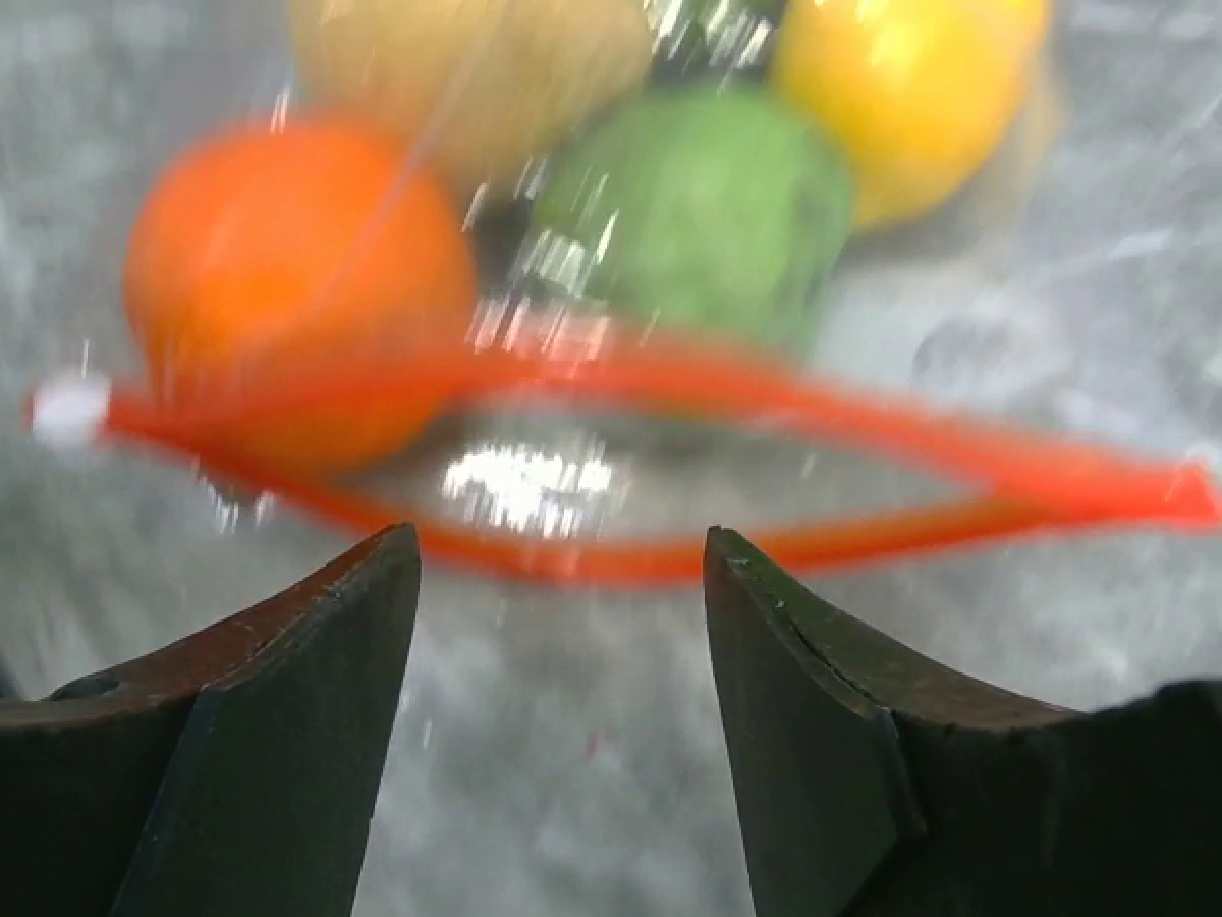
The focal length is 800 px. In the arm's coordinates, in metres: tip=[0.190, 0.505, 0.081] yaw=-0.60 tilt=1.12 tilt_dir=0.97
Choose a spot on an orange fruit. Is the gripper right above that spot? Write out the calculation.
Orange fruit: at (278, 259)
Where the gripper would land: (568, 578)
Offset right in the image ~ -0.058 m
Offset up in the image ~ 0.058 m
Image right, in the arm's axes = (cos(yaw), sin(yaw)) = (cos(-0.60), sin(-0.60)) = (0.825, -0.565)
Image up, in the arm's axes = (-sin(yaw), cos(yaw)) = (0.565, 0.825)
Move = offset right * image right + offset up * image up = -0.058 * (0.825, -0.565) + 0.058 * (0.565, 0.825) = (-0.015, 0.081) m
Goal = tip + move = (0.190, 0.505) + (-0.015, 0.081) = (0.175, 0.586) m
Length of the move = sqrt((-0.015)**2 + 0.081**2) = 0.082 m
Lined up (within 0.02 m)? 0.082 >= 0.02, so no
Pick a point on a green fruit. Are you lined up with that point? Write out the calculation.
Green fruit: at (699, 212)
Where the gripper would land: (568, 578)
Offset right in the image ~ 0.029 m
Offset up in the image ~ 0.069 m
Image right, in the arm's axes = (cos(yaw), sin(yaw)) = (cos(-0.60), sin(-0.60)) = (0.825, -0.565)
Image up, in the arm's axes = (-sin(yaw), cos(yaw)) = (0.565, 0.825)
Move = offset right * image right + offset up * image up = 0.029 * (0.825, -0.565) + 0.069 * (0.565, 0.825) = (0.063, 0.041) m
Goal = tip + move = (0.190, 0.505) + (0.063, 0.041) = (0.253, 0.546) m
Length of the move = sqrt(0.063**2 + 0.041**2) = 0.075 m
Lined up (within 0.02 m)? 0.075 >= 0.02, so no
